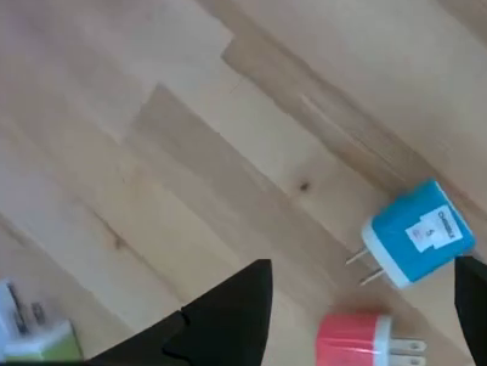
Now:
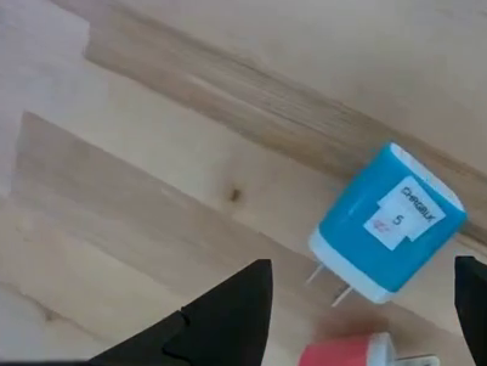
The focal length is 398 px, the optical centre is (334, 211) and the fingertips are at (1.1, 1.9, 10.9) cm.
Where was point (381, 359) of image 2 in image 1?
[386, 333]
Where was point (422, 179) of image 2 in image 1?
[452, 208]
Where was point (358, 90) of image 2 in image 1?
[413, 133]
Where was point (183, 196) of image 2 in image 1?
[263, 176]
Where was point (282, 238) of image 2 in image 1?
[330, 226]
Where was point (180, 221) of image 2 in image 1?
[254, 196]
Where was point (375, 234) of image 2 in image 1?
[412, 238]
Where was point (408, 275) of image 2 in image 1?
[426, 272]
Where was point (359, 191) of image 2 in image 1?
[407, 206]
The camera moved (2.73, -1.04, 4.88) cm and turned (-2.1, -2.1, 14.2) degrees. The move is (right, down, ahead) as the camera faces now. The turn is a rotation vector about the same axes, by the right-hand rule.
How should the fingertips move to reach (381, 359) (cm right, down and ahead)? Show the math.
Same point in image 1: (386, 333)
Lens distortion: small
Without the rotation = (386, 333) rotated by (2.1, 2.1, -14.2) degrees = (427, 300)
Shift in y = 300 - 359 = -59 px
Pixels from centre = 300 - 211 = 89 px
Depth = (focal length × move down - pixels from centre × move ahead) / shift = (398 × (-1.04) - 89 × 4.88) / (-59) = (-413.92 - 434.32) / (-59) = -848.24 / (-59) = 14.4 cm
Right of the camera = (x - centre x) × depth / focal length = (381 - 334) × 14.4 / 398 = 1.7 cm
Down from the camera = (y - centre y) × depth / focal length = (359 - 211) × 14.4 / 398 = 5.4 cm
Offset = (right, down, depth) - fingertips = (1.7, 5.4, 14.4) - (1.1, 1.9, 10.9) = (0.6, 3.5, 3.5) cm
Would the fingertips close on that exact spot? no
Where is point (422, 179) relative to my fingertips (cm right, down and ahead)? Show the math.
Same point in image 1: (452, 208)
Lens distortion: small
Without the rotation = (452, 208) rotated by (2.1, 2.1, -14.2) degrees = (462, 162)
Shift in x = 462 - 422 = 40 px
Pixels from centre = 462 - 334 = 128 px
Depth = (focal length × move right - pixels from centre × move ahead) / shift = (398 × 2.73 - 128 × 4.88) / 40 = (1086.54 - 624.64) / 40 = 461.9 / 40 = 11.5 cm
Right of the camera = (x - centre x) × depth / focal length = (422 - 334) × 11.5 / 398 = 2.5 cm
Down from the camera = (y - centre y) × depth / focal length = (179 - 211) × 11.5 / 398 = -0.9 cm
Offset = (right, down, depth) - fingertips = (2.5, -0.9, 11.5) - (1.1, 1.9, 10.9) = (1.4, -2.8, 0.6) cm
Would the fingertips close on that exact spot? no
